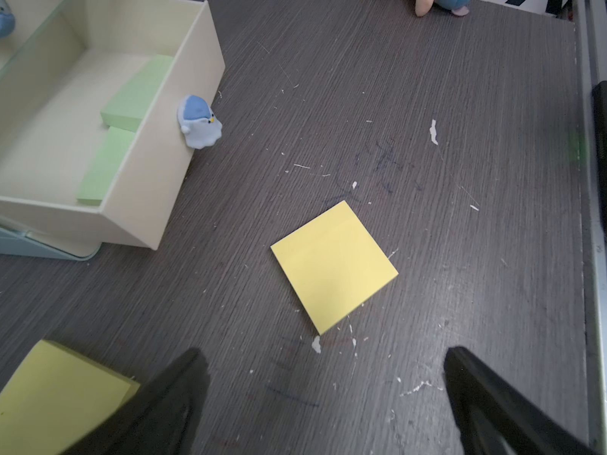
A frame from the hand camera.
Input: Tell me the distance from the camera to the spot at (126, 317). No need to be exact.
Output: 208 millimeters
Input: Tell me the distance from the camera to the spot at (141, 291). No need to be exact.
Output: 216 millimeters
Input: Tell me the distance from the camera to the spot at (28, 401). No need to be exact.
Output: 181 millimeters
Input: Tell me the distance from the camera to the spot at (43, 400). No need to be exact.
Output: 181 millimeters
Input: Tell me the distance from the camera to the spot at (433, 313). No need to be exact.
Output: 200 millimeters
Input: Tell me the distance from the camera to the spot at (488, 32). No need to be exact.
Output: 341 millimeters
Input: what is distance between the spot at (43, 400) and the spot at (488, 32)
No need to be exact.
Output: 592 millimeters
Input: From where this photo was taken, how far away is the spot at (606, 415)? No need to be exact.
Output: 168 millimeters
